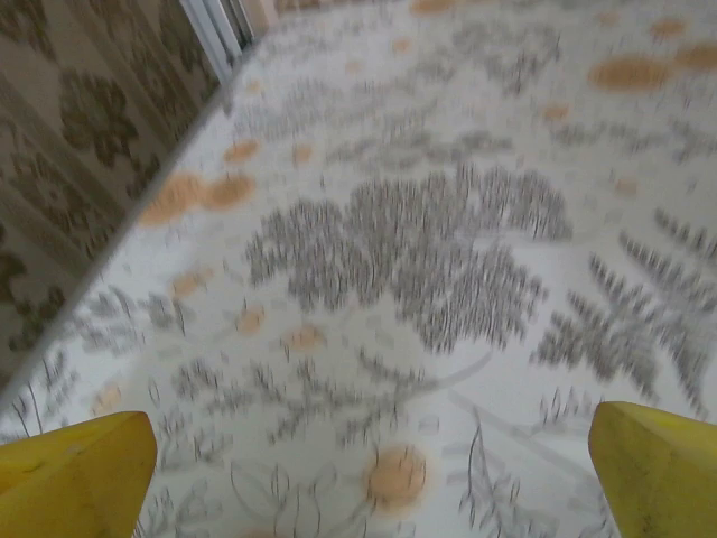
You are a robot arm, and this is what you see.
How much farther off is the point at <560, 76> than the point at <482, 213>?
2.1in.
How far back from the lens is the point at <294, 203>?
9.5in.
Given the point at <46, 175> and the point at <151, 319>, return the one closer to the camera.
The point at <151, 319>.
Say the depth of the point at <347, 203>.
9.1in.
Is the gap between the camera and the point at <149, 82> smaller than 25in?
Yep.
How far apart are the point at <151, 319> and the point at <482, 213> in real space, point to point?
6.6in.
